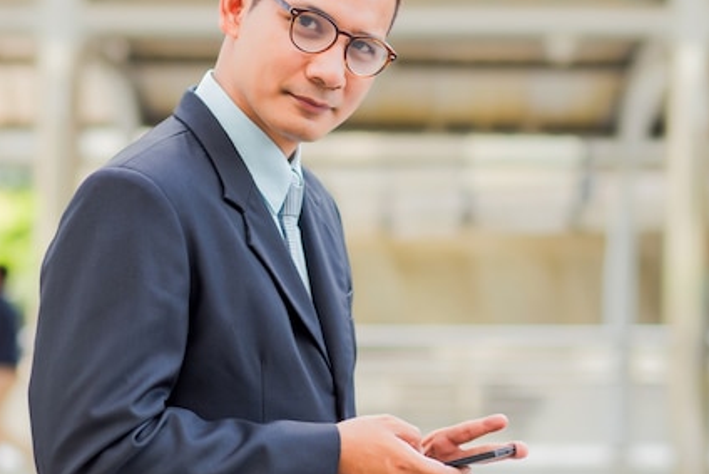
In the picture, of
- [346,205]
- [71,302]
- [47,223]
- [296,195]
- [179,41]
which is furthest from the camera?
[346,205]

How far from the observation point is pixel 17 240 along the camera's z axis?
29.9 meters

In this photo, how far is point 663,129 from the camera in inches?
364

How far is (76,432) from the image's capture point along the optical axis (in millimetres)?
1000

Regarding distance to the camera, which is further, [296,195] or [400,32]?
[400,32]

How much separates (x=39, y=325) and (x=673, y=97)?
6.22 m

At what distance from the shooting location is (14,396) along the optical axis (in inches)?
363

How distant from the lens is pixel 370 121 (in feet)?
27.8

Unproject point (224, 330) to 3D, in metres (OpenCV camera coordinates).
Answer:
(-0.11, 0.08, 1.08)

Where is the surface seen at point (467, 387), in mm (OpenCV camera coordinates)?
(843, 1123, 9006)

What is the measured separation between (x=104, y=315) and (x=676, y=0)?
6133 millimetres

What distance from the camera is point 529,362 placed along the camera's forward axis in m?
9.03

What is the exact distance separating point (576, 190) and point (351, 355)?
32.0ft

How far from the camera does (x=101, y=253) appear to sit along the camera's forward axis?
1020mm

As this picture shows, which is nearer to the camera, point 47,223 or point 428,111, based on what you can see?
point 47,223

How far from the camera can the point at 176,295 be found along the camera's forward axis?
1.03m

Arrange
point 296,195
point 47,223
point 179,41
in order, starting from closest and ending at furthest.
point 296,195
point 47,223
point 179,41

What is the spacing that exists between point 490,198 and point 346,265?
32.6ft

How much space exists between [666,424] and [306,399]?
8382 mm

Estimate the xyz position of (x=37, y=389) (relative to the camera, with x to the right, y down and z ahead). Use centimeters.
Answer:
(-27, 13, 104)

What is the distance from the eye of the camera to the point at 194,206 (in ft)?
3.58

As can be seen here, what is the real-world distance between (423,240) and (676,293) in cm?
537

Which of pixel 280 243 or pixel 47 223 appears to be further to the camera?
pixel 47 223
